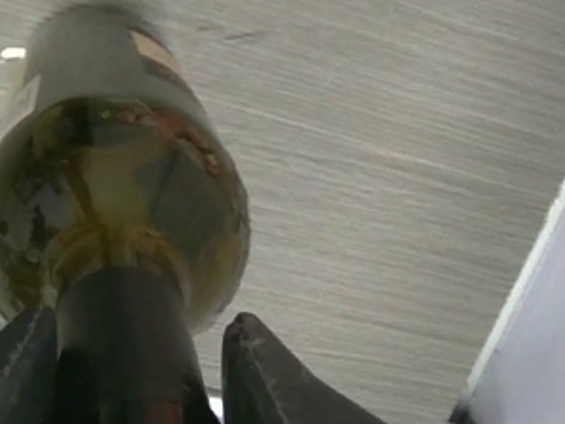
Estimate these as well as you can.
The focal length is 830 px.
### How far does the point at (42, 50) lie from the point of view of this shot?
About 30.4 centimeters from the camera.

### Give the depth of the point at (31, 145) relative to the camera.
Depth: 19.7 centimeters.

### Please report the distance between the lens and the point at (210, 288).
Its depth is about 19.6 centimeters.

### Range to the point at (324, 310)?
Looks like 45.5 centimeters.

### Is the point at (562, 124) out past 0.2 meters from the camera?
yep

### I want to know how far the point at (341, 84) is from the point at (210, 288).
~23.3 centimeters

